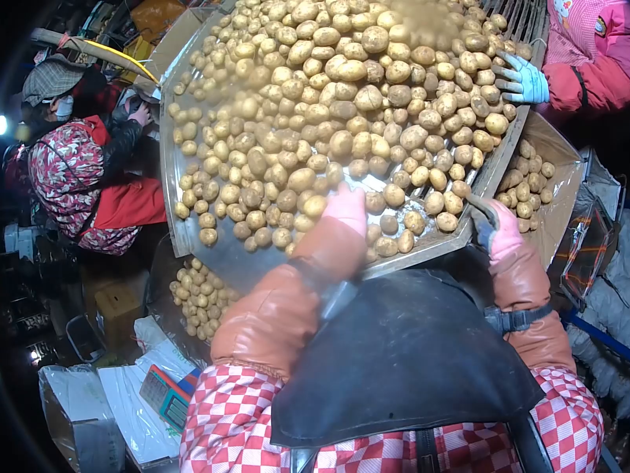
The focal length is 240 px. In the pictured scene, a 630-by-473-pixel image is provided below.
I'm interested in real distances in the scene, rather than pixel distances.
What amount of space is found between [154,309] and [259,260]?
519mm

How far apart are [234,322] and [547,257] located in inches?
27.99

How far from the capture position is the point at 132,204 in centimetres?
82.2

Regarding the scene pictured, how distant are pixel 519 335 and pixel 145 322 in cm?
153.4

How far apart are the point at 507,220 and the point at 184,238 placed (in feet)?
2.64

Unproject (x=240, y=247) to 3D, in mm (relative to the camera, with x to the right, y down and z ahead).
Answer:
(-202, 28, 634)

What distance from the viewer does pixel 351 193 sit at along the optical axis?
18.36 inches

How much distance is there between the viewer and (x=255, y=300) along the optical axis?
0.32m

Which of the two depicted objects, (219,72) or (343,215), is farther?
(219,72)

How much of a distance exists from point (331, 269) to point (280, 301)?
9.6 cm

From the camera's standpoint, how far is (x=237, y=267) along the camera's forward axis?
658mm

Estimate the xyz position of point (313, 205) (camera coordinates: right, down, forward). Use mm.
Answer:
(-4, -64, 504)

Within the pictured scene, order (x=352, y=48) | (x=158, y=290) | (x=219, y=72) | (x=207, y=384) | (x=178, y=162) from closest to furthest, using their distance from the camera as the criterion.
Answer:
(x=207, y=384) → (x=352, y=48) → (x=219, y=72) → (x=178, y=162) → (x=158, y=290)

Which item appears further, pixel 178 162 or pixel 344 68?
pixel 178 162

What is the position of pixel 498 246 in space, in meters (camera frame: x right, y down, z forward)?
(0.293, 0.017, 0.307)

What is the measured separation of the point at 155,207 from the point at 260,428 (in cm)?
108.7

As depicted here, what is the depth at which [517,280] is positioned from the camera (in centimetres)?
27.4

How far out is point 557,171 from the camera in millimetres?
455

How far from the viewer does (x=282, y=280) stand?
343 millimetres

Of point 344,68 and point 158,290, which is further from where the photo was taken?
point 158,290

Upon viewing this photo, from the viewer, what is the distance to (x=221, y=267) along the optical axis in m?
0.68

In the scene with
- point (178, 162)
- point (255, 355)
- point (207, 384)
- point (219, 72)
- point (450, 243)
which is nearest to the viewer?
point (207, 384)

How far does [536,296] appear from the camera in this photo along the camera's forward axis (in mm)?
244
